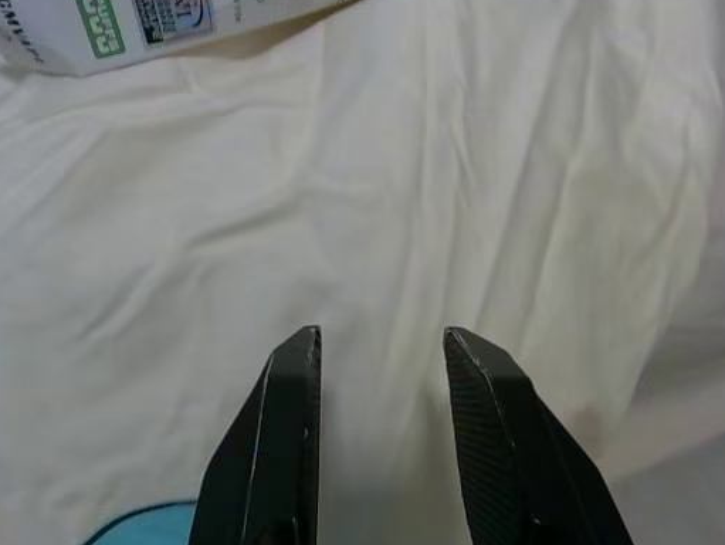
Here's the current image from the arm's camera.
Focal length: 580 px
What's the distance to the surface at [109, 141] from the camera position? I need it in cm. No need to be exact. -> The camera is 18cm from the surface at [109, 141].
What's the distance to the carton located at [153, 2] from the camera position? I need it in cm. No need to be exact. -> The camera is 18cm from the carton located at [153, 2].
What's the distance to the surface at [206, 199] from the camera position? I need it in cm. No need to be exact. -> The camera is 17cm from the surface at [206, 199].
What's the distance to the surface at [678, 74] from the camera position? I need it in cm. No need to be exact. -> The camera is 25cm from the surface at [678, 74].
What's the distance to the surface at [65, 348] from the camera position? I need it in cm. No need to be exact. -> The camera is 15cm from the surface at [65, 348].
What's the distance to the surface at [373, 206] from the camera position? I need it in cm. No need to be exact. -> The camera is 18cm from the surface at [373, 206].
